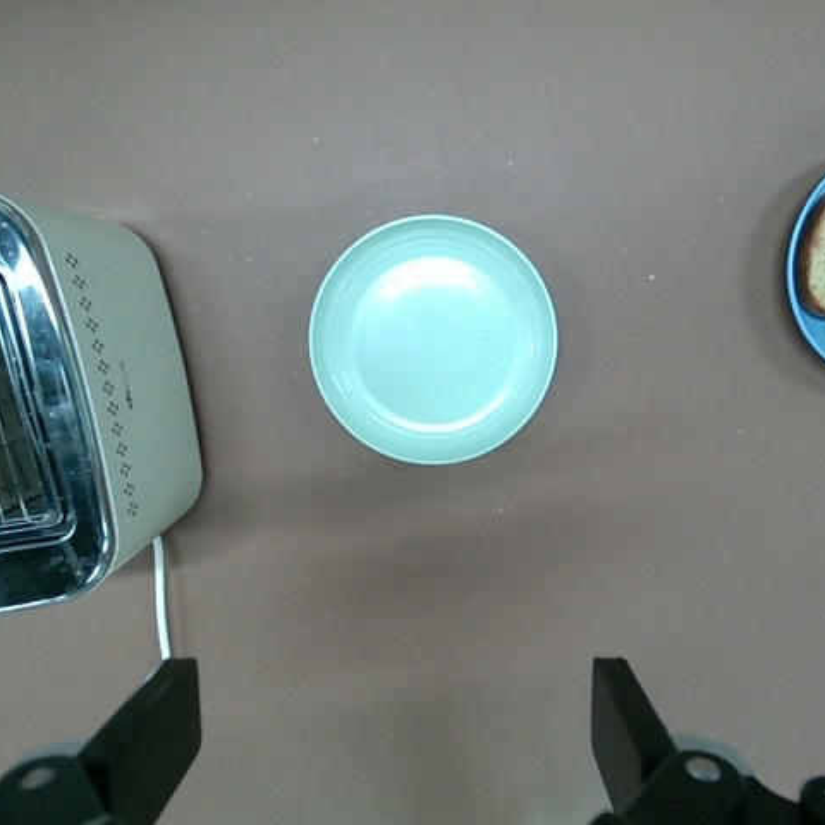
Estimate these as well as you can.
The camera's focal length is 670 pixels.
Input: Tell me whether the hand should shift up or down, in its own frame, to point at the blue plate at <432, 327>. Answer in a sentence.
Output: For pointing at the blue plate at <432, 327>, the required vertical shift in the gripper frame is up.
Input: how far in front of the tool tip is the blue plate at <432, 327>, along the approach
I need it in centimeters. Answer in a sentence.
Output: Along the gripper's pointing direction, the blue plate at <432, 327> lies ahead of the fingertips by 39.8 centimeters.
